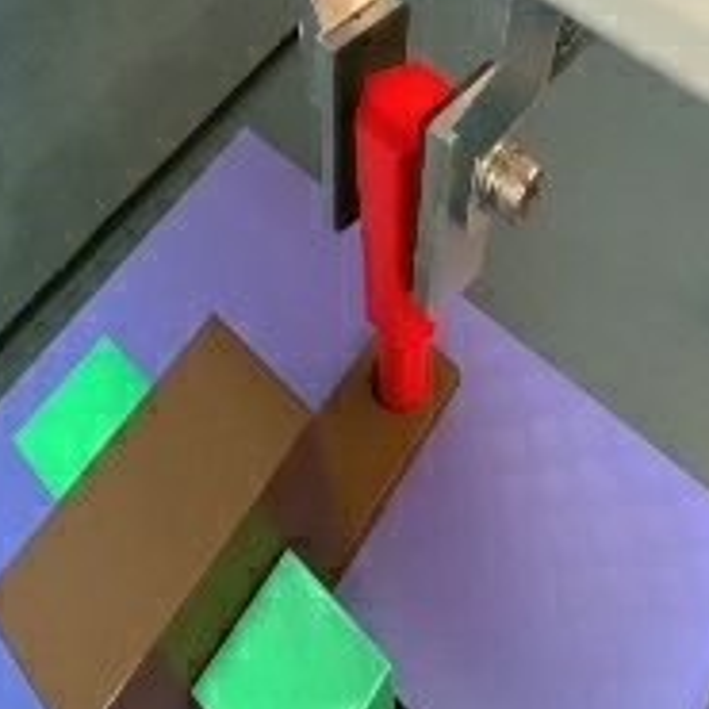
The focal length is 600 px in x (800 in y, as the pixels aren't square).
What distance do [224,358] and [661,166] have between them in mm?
273

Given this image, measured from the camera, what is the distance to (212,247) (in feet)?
0.797

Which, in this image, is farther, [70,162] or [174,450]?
[70,162]

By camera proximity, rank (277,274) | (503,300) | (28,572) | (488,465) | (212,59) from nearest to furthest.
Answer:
(28,572)
(488,465)
(277,274)
(503,300)
(212,59)

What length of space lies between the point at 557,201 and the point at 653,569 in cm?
16.8

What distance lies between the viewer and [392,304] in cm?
15.7

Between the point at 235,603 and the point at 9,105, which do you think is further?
the point at 9,105

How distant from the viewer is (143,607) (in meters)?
0.108

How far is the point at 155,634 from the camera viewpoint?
106 millimetres

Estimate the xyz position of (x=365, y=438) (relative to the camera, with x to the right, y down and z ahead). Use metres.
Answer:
(0.004, 0.020, 0.194)

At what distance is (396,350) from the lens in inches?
6.87

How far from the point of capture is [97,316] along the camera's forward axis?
234 millimetres

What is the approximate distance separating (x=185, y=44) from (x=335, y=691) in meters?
0.291

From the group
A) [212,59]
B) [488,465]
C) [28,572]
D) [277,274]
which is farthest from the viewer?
[212,59]

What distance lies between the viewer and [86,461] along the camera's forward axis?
147mm

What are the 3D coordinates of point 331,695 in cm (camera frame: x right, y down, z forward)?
(-0.5, 5.2, 12.2)

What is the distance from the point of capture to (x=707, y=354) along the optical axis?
266 mm

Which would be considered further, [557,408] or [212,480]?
[557,408]

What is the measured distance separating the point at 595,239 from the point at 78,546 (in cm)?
26.0

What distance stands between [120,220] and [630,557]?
27.5cm

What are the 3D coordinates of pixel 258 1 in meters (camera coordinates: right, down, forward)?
(-0.056, -0.156, 0.353)

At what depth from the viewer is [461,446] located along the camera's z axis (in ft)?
0.657

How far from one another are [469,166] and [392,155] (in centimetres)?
2.0
